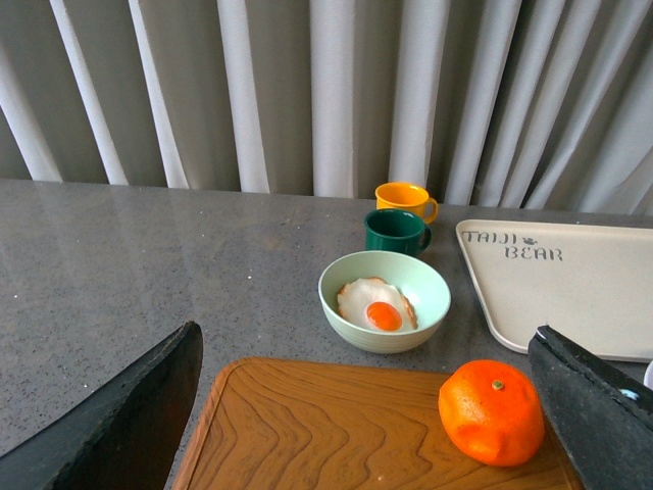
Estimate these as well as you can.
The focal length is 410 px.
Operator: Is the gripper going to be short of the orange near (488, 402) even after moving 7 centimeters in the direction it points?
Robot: Yes
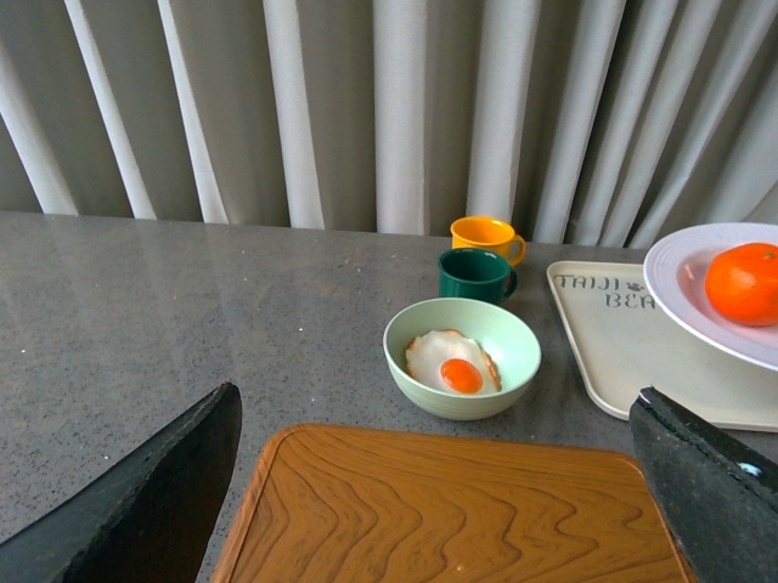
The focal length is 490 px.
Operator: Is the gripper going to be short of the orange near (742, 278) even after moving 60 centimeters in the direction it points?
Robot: No
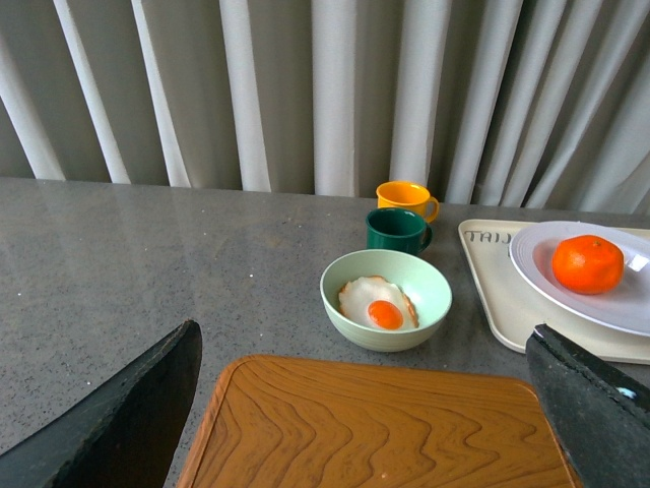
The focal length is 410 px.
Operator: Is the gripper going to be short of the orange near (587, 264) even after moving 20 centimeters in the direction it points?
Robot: Yes
